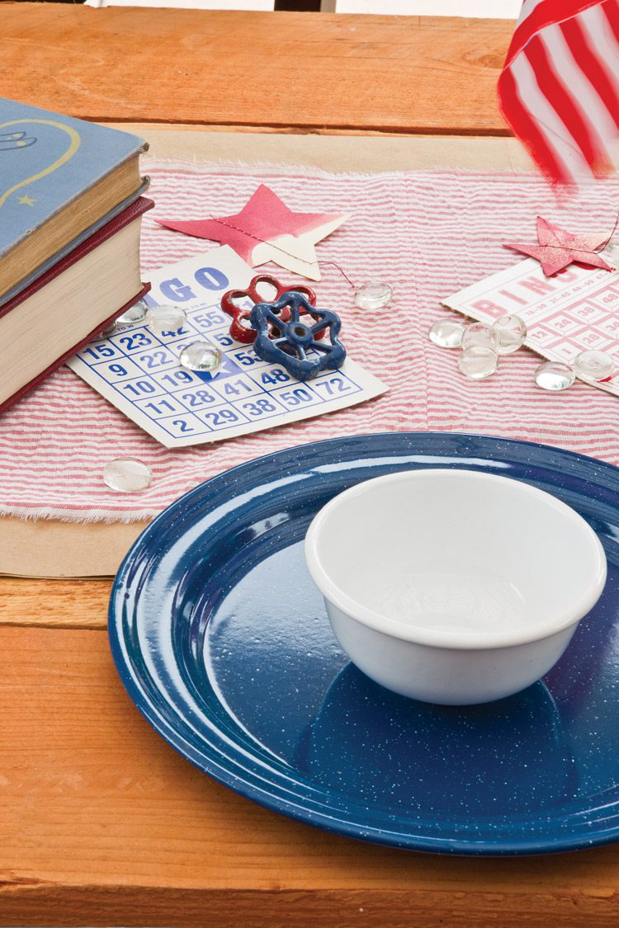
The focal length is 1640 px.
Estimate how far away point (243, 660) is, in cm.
71.5
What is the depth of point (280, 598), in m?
0.743
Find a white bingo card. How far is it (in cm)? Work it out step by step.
Position in the image: (198, 393)
Edges: (87, 346), (381, 393)
Apparent size = sqrt((381 - 87)^2 + (393 - 346)^2) = 298 px
Real size ≈ 16.7 cm
Distance = focal length * real size / apparent size = 1640 * 16.7 / 298 = 91.9 cm
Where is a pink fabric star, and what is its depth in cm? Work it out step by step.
Position in the image: (252, 223)
Edges: (161, 224), (337, 215)
Apparent size = sqrt((337 - 161)^2 + (224 - 215)^2) = 176 px
Real size ≈ 11.5 cm
Distance = focal length * real size / apparent size = 1640 * 11.5 / 176 = 107.2 cm
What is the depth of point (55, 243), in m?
0.879
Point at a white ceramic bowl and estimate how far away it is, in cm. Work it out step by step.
Position in the image: (453, 580)
Edges: (308, 566), (597, 596)
Apparent size = sqrt((597 - 308)^2 + (596 - 566)^2) = 291 px
Real size ≈ 12.8 cm
Distance = focal length * real size / apparent size = 1640 * 12.8 / 291 = 72.1 cm
